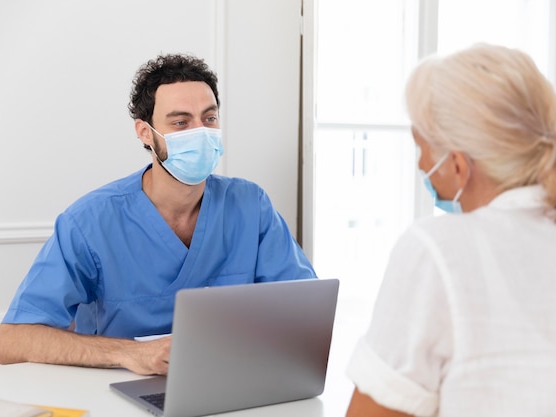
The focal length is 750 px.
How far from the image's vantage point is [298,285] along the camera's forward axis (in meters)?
1.27

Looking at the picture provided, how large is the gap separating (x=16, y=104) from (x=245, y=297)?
1398mm

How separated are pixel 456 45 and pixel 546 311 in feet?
8.62

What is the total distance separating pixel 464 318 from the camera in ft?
2.87

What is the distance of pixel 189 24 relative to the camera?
8.37 feet

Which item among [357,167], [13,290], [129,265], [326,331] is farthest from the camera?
[357,167]

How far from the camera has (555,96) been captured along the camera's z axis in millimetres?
985

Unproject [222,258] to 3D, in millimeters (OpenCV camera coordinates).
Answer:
(-142, 128, 1910)

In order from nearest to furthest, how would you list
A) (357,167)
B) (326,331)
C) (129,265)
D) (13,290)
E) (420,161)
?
(420,161)
(326,331)
(129,265)
(13,290)
(357,167)

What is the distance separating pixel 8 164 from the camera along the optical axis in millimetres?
2291

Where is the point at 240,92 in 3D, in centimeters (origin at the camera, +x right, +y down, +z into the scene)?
(-13, -42, 268)

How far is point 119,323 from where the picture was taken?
5.91ft

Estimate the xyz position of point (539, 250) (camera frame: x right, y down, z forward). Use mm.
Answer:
(320, 51, 911)

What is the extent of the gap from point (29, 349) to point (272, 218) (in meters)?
0.71

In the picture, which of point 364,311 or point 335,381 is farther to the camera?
point 364,311

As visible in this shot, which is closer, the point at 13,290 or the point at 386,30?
the point at 13,290

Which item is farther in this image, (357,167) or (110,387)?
(357,167)

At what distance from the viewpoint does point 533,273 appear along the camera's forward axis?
90cm

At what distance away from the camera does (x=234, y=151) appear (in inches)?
106

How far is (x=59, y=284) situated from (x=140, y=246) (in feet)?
0.76

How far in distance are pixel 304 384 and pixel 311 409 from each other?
0.05m

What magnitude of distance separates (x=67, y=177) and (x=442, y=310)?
1.74 metres

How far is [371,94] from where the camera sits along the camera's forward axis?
3.08 m
